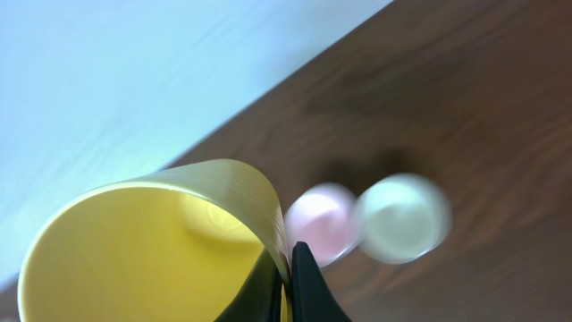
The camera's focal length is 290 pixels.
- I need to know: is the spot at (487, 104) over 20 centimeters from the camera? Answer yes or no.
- yes
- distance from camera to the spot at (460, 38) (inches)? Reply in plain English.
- From the lens, the spot at (460, 38) is about 15.0 inches away.
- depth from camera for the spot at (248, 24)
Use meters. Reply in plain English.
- From the viewpoint of this photo, the spot at (248, 24) is 0.346 meters away.
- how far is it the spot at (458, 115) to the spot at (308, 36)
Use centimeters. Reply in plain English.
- Measured point to point, the spot at (458, 115) and the spot at (308, 36) are 22.1 centimeters apart.
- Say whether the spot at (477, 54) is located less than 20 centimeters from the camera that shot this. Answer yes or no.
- no
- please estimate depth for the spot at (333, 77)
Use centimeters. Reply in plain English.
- The distance from the camera to the spot at (333, 77) is 45.4 centimeters.
